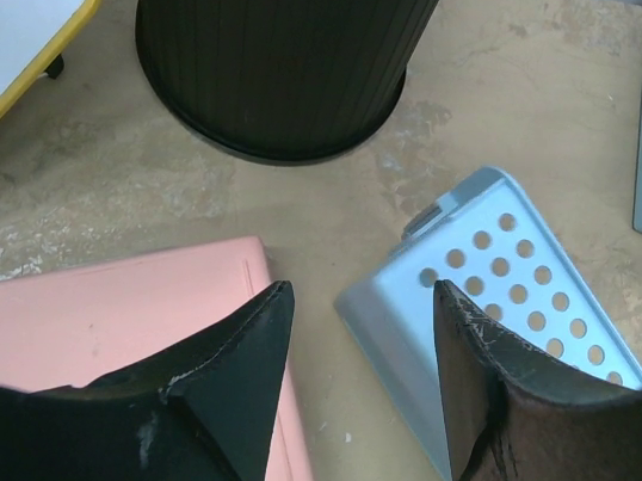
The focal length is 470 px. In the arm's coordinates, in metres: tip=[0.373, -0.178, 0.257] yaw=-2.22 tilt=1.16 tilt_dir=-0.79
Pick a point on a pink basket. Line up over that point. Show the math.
Pink basket: at (75, 325)
Spot straight below the gripper: (283, 333)
Error right in the image ≈ -0.120 m
Error up in the image ≈ -0.003 m
Image right, in the arm's axes = (cos(yaw), sin(yaw)) = (cos(-2.22), sin(-2.22)) = (-0.605, -0.797)
Image up, in the arm's axes = (-sin(yaw), cos(yaw)) = (0.797, -0.605)
Move = error right * image right + error up * image up = -0.120 * (-0.605, -0.797) + (-0.003) * (0.797, -0.605) = (0.070, 0.097) m
Target = tip + move = (0.373, -0.178) + (0.070, 0.097) = (0.443, -0.081) m
Distance to move = sqrt(0.070^2 + 0.097^2) = 0.120 m
Lined up before moving (within 0.02 m)? 0.120 >= 0.02, so no
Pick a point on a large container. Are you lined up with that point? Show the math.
Large container: at (279, 30)
Spot straight below the gripper: (283, 333)
Error right in the image ≈ -0.029 m
Error up in the image ≈ 0.150 m
Image right, in the arm's axes = (cos(yaw), sin(yaw)) = (cos(-2.22), sin(-2.22)) = (-0.605, -0.797)
Image up, in the arm's axes = (-sin(yaw), cos(yaw)) = (0.797, -0.605)
Move = error right * image right + error up * image up = -0.029 * (-0.605, -0.797) + 0.150 * (0.797, -0.605) = (0.137, -0.068) m
Target = tip + move = (0.373, -0.178) + (0.137, -0.068) = (0.510, -0.246) m
Distance to move = sqrt(0.137^2 + (-0.068)^2) = 0.153 m
Lined up (within 0.02 m)? 0.153 >= 0.02, so no
